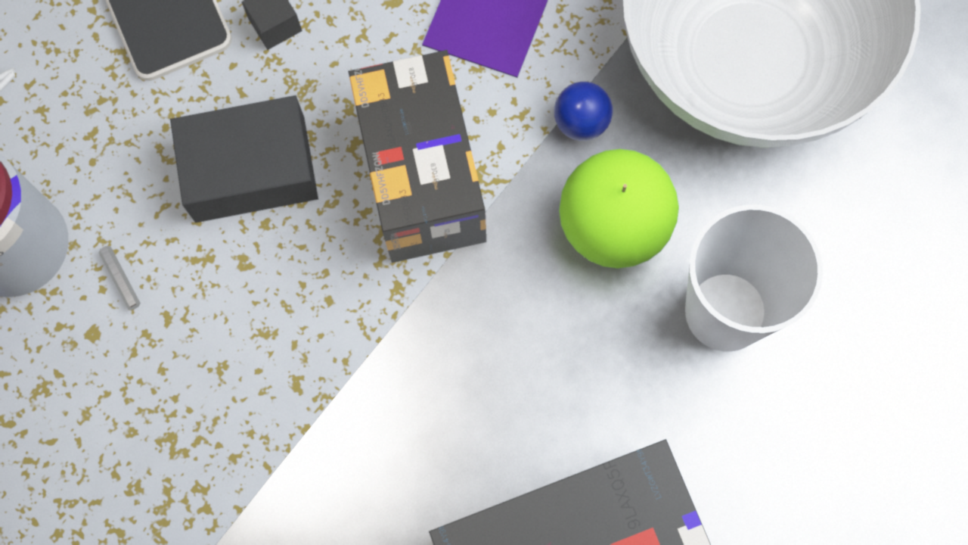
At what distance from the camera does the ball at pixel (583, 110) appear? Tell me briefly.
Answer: Looks like 88 cm.
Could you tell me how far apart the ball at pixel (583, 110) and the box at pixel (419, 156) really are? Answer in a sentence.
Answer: It's about 12 cm.
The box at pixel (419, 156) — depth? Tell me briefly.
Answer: Maybe 84 cm.
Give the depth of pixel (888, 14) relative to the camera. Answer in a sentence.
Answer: I'd estimate 89 cm.
